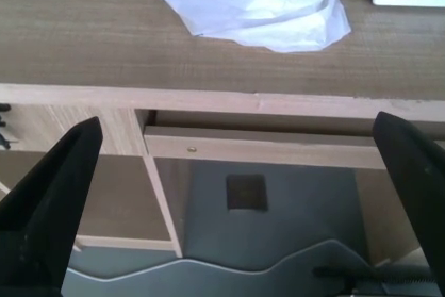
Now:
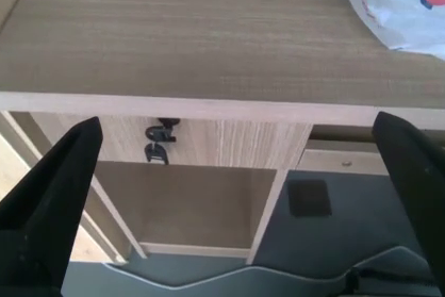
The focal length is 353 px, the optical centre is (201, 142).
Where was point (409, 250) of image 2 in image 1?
[340, 243]
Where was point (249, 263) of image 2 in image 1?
[179, 256]
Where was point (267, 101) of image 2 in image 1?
[64, 85]
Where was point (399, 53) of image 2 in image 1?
[204, 39]
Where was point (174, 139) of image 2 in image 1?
[3, 125]
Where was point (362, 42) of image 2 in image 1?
[175, 29]
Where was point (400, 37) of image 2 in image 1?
[192, 23]
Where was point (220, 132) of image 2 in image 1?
[55, 118]
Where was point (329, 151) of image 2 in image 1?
[168, 137]
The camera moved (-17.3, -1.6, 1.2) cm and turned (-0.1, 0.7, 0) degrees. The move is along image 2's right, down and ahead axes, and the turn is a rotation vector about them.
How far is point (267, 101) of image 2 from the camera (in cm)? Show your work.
Match in image 1: (64, 85)
Lens distortion: small
Without the rotation = (64, 85) rotated by (0.1, -0.7, 0) degrees = (59, 84)
Shift in x = 59 − 267 = -208 px
Pixels from centre = 59 − 201 = -142 px
Depth = (focal length × move right − pixels from centre × move ahead) / shift = (353 × (-17.3) − (-142) × 1.2) / (-208) = (-6106.9 − (-170.4)) / (-208) = -5936.5 / (-208) = 28.5 cm
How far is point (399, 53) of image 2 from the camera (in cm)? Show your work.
Match in image 1: (204, 39)
Lens distortion: small
Without the rotation = (204, 39) rotated by (0.1, -0.7, 0) degrees = (200, 38)
Shift in x = 200 − 399 = -199 px
Pixels from centre = 200 − 201 = -1 px
Depth = (focal length × move right − pixels from centre × move ahead) / shift = (353 × (-17.3) − (-1) × 1.2) / (-199) = (-6106.9 − (-1.2)) / (-199) = -6105.7 / (-199) = 30.7 cm
